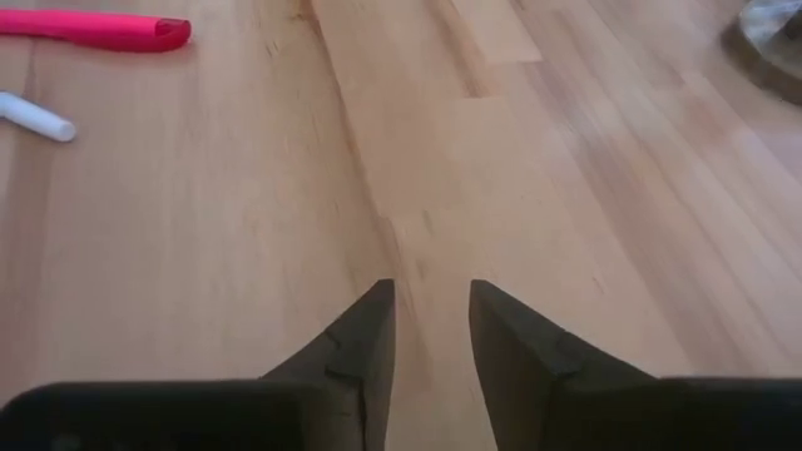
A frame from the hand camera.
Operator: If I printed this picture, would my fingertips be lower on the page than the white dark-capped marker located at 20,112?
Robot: yes
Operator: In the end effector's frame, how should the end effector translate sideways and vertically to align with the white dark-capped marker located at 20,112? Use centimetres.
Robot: left by 16.2 centimetres, up by 4.2 centimetres
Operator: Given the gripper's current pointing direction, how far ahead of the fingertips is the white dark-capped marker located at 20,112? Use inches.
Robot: 2.8 inches
